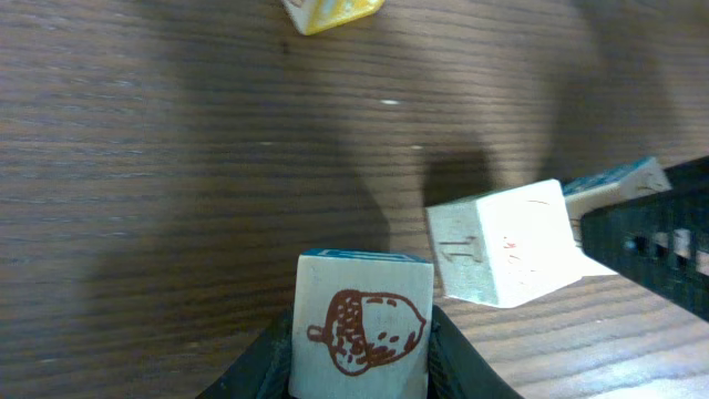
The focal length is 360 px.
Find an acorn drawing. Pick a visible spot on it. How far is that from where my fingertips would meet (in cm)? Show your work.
Where the fingertips would meet: at (353, 327), depth ≈ 9.5 cm
Acorn drawing: at (370, 333), depth ≈ 7.7 cm
Forward = object depth − fingertip depth = 7.7 − 9.5 = -1.8 cm
Right of the fingertips ≈ 0.4 cm
Down from the fingertips ≈ -0.5 cm
Straight-line distance = √(forward² + right² + down²) = √((-1.8)² + 0.4² + (-0.5)²) = 1.9 cm
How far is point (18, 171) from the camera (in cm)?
8.6
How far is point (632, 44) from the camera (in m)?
0.175
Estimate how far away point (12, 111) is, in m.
0.087
